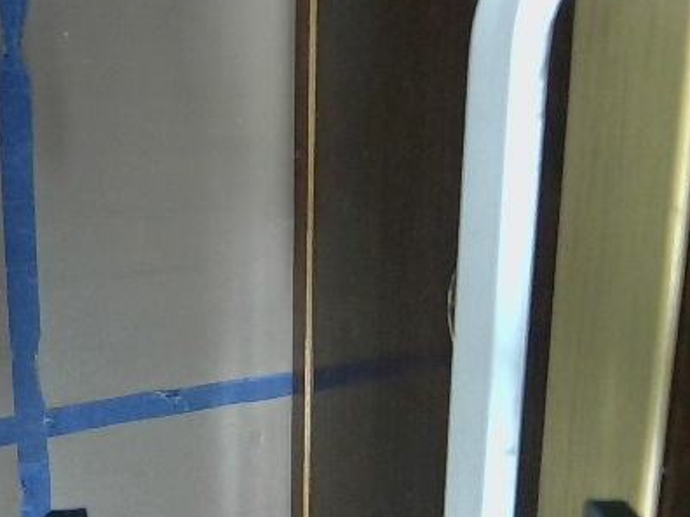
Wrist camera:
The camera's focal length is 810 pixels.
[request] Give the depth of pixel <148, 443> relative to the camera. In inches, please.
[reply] 11.5 in
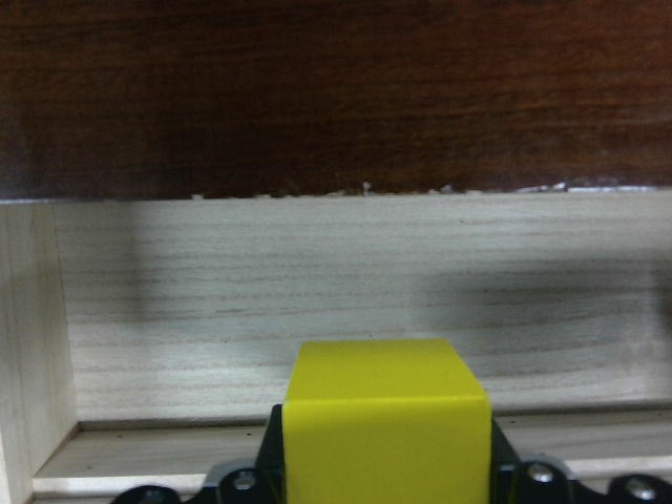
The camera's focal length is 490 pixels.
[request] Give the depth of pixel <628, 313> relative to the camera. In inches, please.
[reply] 8.9 in
